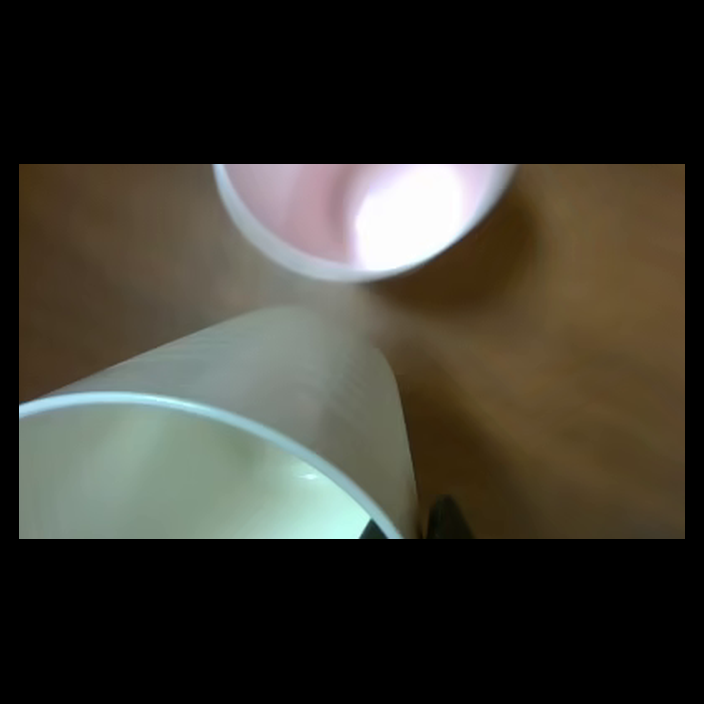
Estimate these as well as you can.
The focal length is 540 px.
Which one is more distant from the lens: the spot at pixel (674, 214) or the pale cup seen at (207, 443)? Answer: The spot at pixel (674, 214).
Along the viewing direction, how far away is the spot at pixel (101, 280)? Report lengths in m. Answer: 0.241 metres.
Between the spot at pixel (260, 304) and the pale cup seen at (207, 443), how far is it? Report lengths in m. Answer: 0.088 metres.
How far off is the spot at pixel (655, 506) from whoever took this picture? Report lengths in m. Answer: 0.204 metres.
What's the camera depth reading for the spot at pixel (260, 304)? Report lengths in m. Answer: 0.230 metres.
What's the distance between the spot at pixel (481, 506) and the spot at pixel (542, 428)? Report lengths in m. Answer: 0.040 metres.
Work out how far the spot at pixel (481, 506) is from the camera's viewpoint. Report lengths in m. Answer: 0.216 metres.
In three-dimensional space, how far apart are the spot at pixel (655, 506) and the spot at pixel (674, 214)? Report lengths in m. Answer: 0.118 metres.
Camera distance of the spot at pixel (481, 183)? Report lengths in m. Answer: 0.207 metres.
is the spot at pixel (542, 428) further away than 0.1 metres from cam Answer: Yes.
